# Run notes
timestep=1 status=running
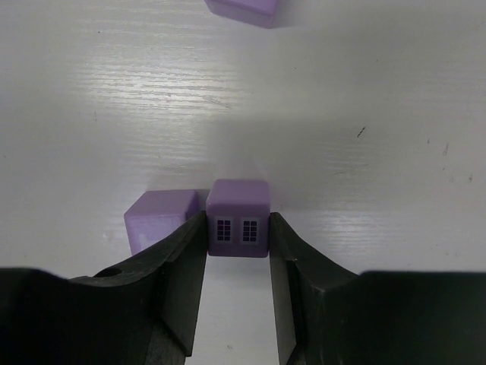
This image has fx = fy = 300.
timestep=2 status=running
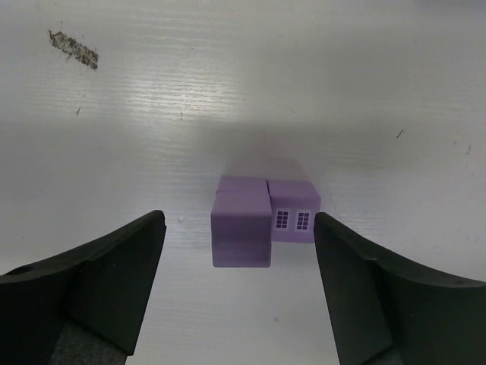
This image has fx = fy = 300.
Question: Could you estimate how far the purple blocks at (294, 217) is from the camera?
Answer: Roughly 0.171 metres.

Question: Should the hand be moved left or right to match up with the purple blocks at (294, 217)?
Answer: Right for the purple blocks at (294, 217).

